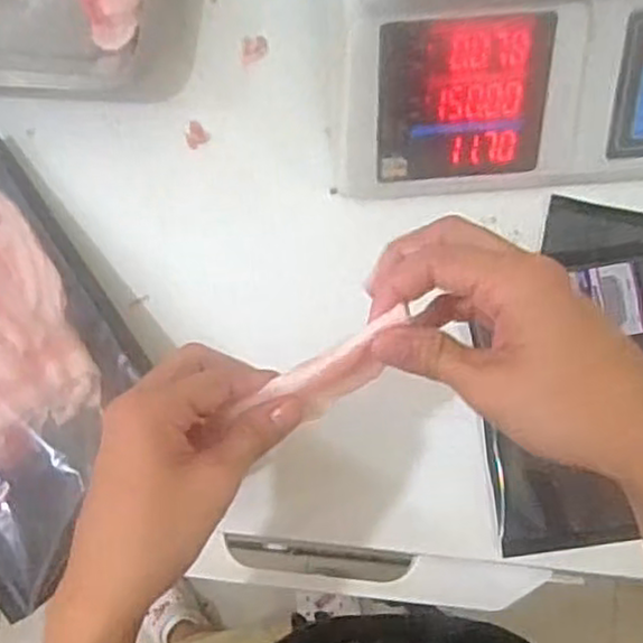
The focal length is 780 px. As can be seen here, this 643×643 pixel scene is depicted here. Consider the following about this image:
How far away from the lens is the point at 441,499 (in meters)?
0.541

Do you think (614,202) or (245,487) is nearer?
(245,487)

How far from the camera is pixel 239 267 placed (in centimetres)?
57.6

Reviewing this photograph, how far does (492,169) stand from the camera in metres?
0.581

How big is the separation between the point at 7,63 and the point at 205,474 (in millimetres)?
402

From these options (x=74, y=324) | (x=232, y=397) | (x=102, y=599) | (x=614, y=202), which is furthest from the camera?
(x=614, y=202)

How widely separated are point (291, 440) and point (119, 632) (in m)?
0.228

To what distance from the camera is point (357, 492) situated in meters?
0.542

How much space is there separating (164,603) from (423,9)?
3.752 feet

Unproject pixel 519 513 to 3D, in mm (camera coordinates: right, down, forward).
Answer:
(134, 135, 534)

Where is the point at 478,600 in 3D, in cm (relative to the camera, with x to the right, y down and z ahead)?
(10.8, 19.5, 52.5)

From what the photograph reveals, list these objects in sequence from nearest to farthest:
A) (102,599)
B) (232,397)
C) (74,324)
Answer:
(102,599)
(232,397)
(74,324)

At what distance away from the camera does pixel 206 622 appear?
138.5cm

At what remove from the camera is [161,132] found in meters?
0.601

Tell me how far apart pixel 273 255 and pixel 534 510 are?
0.839 ft

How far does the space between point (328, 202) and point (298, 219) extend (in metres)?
0.024

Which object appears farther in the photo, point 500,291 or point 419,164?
point 419,164

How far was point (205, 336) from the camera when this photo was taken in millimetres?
554

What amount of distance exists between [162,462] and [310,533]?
0.209 m

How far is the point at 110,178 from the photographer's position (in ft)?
1.920

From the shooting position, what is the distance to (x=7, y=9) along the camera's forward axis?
616 mm

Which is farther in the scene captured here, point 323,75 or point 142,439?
point 323,75

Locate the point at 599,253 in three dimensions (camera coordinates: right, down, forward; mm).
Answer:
(193, -41, 584)
